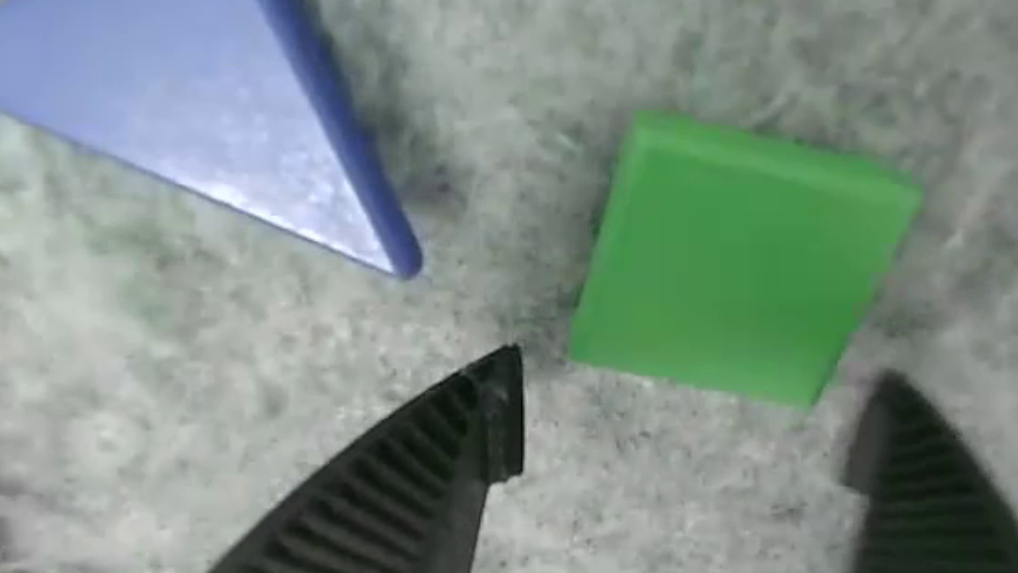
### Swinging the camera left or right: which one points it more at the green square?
Right

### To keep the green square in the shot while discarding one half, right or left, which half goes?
Left

